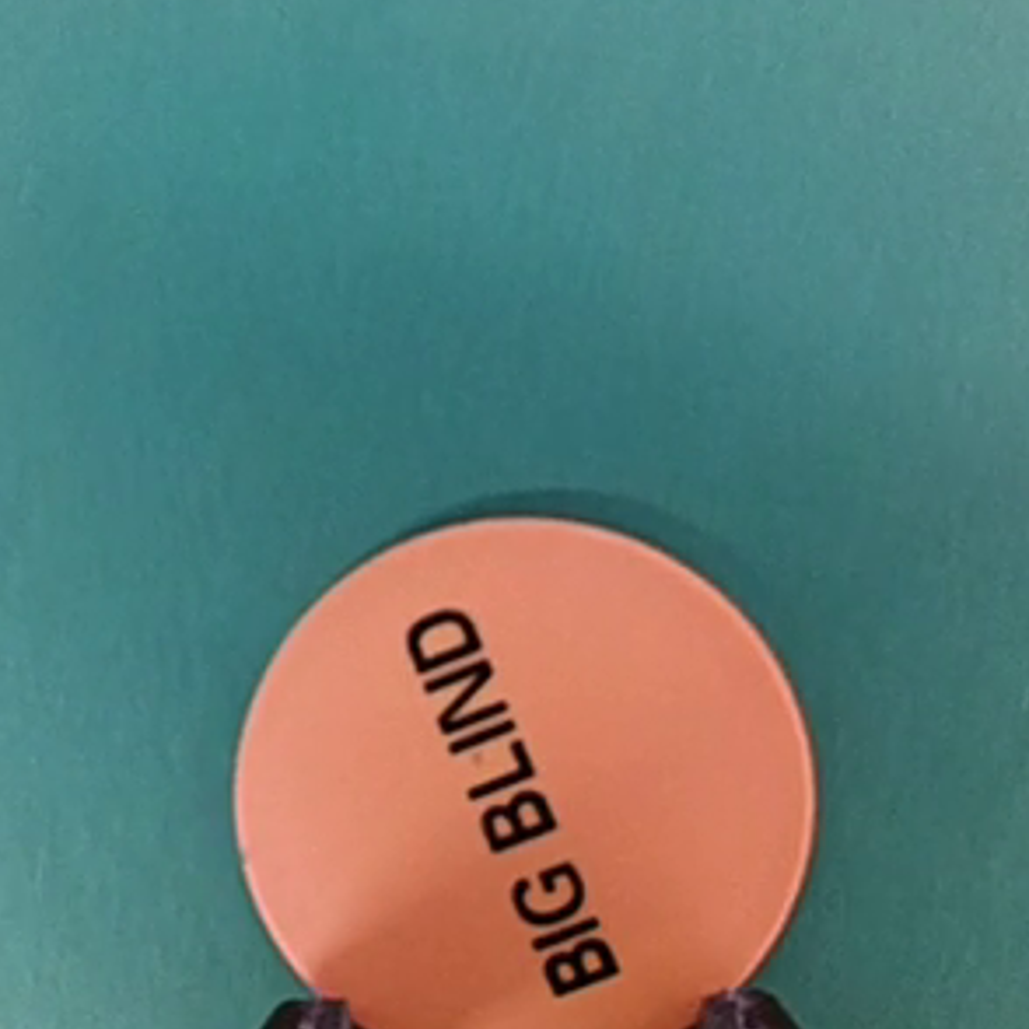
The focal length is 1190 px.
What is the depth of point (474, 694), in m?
0.09
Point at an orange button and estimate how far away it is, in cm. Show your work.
Position in the image: (526, 792)
Edges: (239, 798), (813, 798)
Apparent span = 813 - 239 = 574 px
Real span ≈ 4.8 cm
Distance = focal length · real span / apparent span = 1190 · 4.8 / 574 = 10.0 cm
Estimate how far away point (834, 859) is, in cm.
9.7
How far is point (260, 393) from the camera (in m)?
0.10
